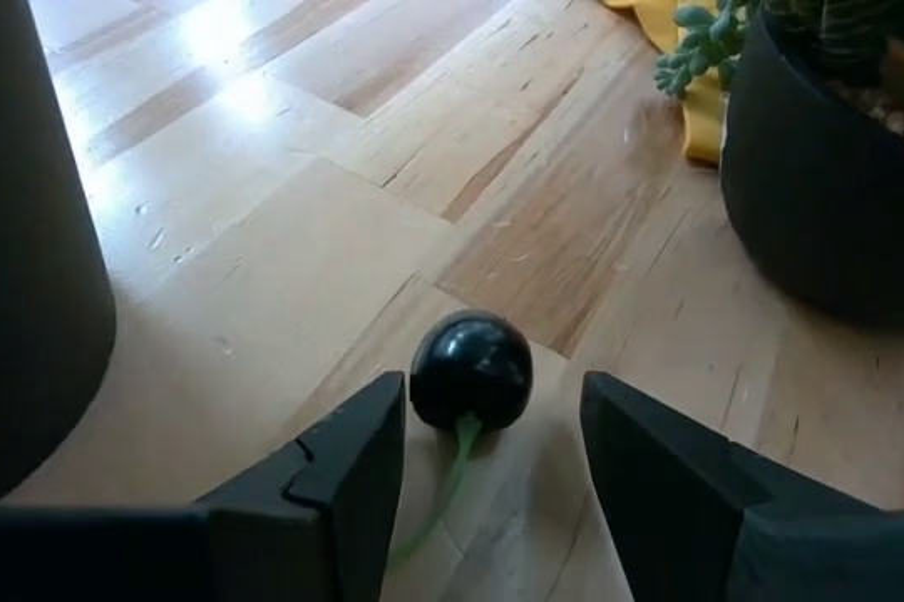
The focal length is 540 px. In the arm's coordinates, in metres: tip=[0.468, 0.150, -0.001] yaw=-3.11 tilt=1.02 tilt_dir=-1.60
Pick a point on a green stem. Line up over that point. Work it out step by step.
Green stem: at (471, 425)
Going straight down, the gripper lands at: (503, 399)
Error right in the image ≈ -0.006 m
Error up in the image ≈ -0.005 m
Image right, in the arm's axes = (cos(yaw), sin(yaw)) = (cos(-3.11), sin(-3.11)) = (-1.000, -0.032)
Image up, in the arm's axes = (-sin(yaw), cos(yaw)) = (0.032, -1.000)
Move = error right * image right + error up * image up = -0.006 * (-1.000, -0.032) + (-0.005) * (0.032, -1.000) = (0.006, 0.005) m
New position = tip + move = (0.468, 0.150) + (0.006, 0.005) = (0.474, 0.155) m
Length of the move = sqrt(0.006^2 + 0.005^2) = 0.008 m
Lined up already (within 0.02 m)? 0.008 < 0.02, so yes
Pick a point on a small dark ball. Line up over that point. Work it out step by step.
Small dark ball: at (471, 377)
Going straight down, the gripper lands at: (503, 399)
Error right in the image ≈ -0.007 m
Error up in the image ≈ 0.002 m
Image right, in the arm's axes = (cos(yaw), sin(yaw)) = (cos(-3.11), sin(-3.11)) = (-1.000, -0.032)
Image up, in the arm's axes = (-sin(yaw), cos(yaw)) = (0.032, -1.000)
Move = error right * image right + error up * image up = -0.007 * (-1.000, -0.032) + 0.002 * (0.032, -1.000) = (0.007, -0.002) m
New position = tip + move = (0.468, 0.150) + (0.007, -0.002) = (0.475, 0.148) m
Length of the move = sqrt(0.007^2 + (-0.002)^2) = 0.007 m
Lined up already (within 0.02 m)? 0.007 < 0.02, so yes
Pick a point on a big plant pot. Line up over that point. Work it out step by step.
Big plant pot: at (857, 211)
Going straight down, the gripper lands at: (503, 399)
Error right in the image ≈ 0.072 m
Error up in the image ≈ 0.032 m
Image right, in the arm's axes = (cos(yaw), sin(yaw)) = (cos(-3.11), sin(-3.11)) = (-1.000, -0.032)
Image up, in the arm's axes = (-sin(yaw), cos(yaw)) = (0.032, -1.000)
Move = error right * image right + error up * image up = 0.072 * (-1.000, -0.032) + 0.032 * (0.032, -1.000) = (-0.071, -0.034) m
New position = tip + move = (0.468, 0.150) + (-0.071, -0.034) = (0.397, 0.116) m
Length of the move = sqrt((-0.071)^2 + (-0.034)^2) = 0.079 m
Lined up already (within 0.02 m)? 0.079 >= 0.02, so no
